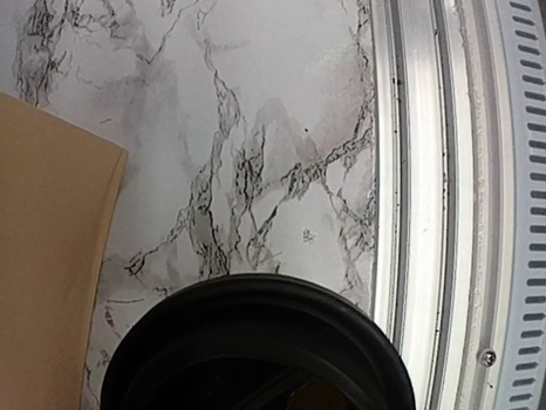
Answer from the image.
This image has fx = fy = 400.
<question>Taking 0.4 m as the threshold, is point [443, 321] beyond it from the camera? True or false?</question>
<answer>False</answer>
<question>Less than 0.1 m between the lens and point [386, 32]? True or false?</question>
<answer>False</answer>
<question>Quick check: how far is point [386, 32] from point [313, 176]? No need to be exact.</question>
<answer>0.10 m</answer>
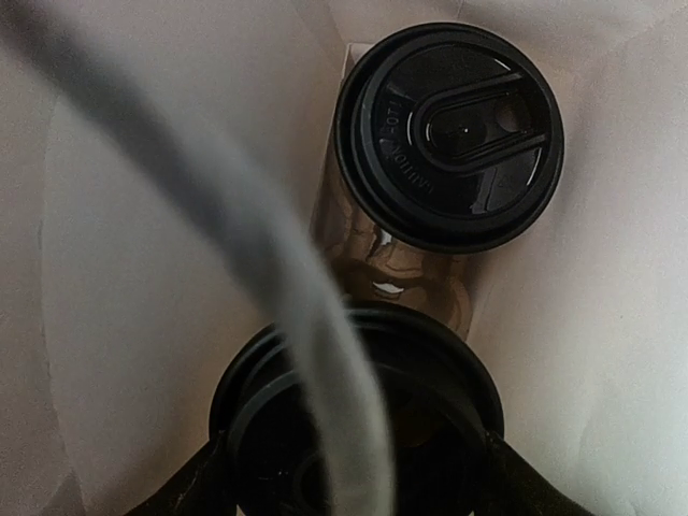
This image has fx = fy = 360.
<question>Taking 0.05 m as the threshold, is point [329, 461] beyond it from the camera? True or false?</question>
<answer>True</answer>
<question>Less than 0.048 m between the lens and point [413, 484]? True or false?</question>
<answer>False</answer>
<question>Quick check: how far is point [492, 486] from point [490, 404]? No need to be exact.</question>
<answer>0.03 m</answer>
